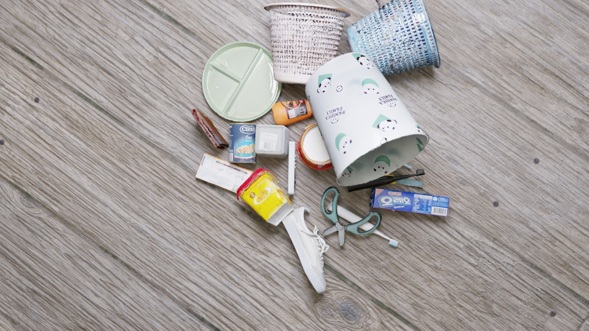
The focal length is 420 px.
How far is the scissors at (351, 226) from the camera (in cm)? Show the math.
Edge pixels: (322, 194), (378, 226)
Physical size across the line of sight: about 18.0 cm
Apparent size = sqrt((378 - 322)^2 + (226 - 194)^2) = 64 px
Depth = focal length * physical size / apparent size = 420 * 18.0 / 64 = 118.1 cm
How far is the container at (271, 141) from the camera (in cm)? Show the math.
Edge pixels: (255, 141), (289, 141)
Physical size across the line of sight: about 9.3 cm
Apparent size = 289 - 255 = 34 px
Depth = focal length * physical size / apparent size = 420 * 9.3 / 34 = 114.9 cm
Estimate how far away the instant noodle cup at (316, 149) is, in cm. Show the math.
Edge pixels: (308, 125), (325, 170)
Physical size across the line of sight: about 13.0 cm
Apparent size = sqrt((325 - 308)^2 + (170 - 125)^2) = 48 px
Depth = focal length * physical size / apparent size = 420 * 13.0 / 48 = 113.8 cm
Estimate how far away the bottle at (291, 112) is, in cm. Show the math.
Edge pixels: (273, 115), (311, 107)
Physical size across the line of sight: about 10.9 cm
Apparent size = sqrt((311 - 273)^2 + (115 - 107)^2) = 39 px
Depth = focal length * physical size / apparent size = 420 * 10.9 / 39 = 117.4 cm
